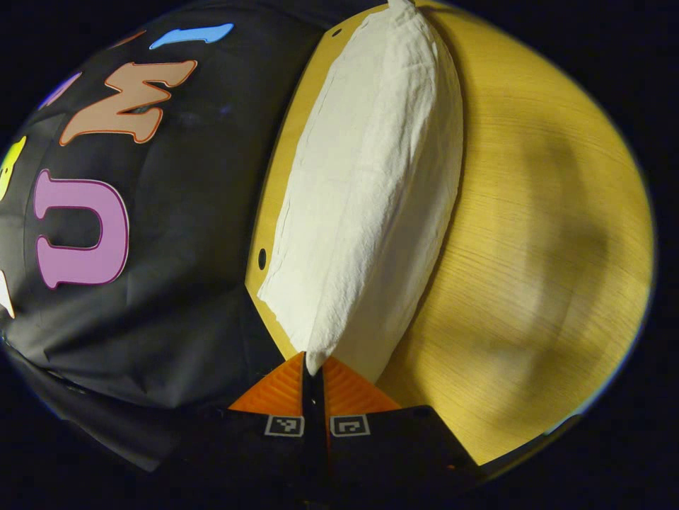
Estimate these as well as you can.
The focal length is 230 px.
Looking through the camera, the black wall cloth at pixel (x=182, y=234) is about 466 mm away.
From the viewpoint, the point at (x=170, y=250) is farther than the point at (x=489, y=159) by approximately 313 mm.
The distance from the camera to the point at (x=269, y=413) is 64 mm.
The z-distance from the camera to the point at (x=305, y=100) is 468 mm.
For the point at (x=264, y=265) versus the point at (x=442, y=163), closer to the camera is the point at (x=442, y=163).
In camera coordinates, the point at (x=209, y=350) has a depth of 570 mm.
